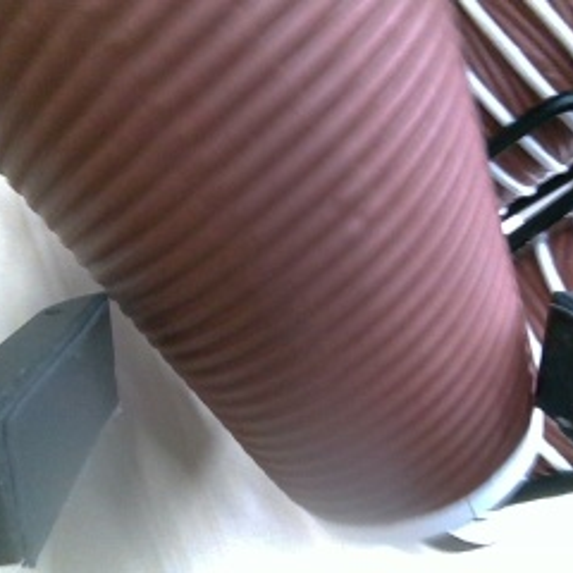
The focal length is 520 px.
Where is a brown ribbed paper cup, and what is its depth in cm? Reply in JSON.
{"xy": [235, 142], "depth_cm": 6.7}
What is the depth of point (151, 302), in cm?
8.6
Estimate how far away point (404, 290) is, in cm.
7.9
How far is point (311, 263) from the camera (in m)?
0.075
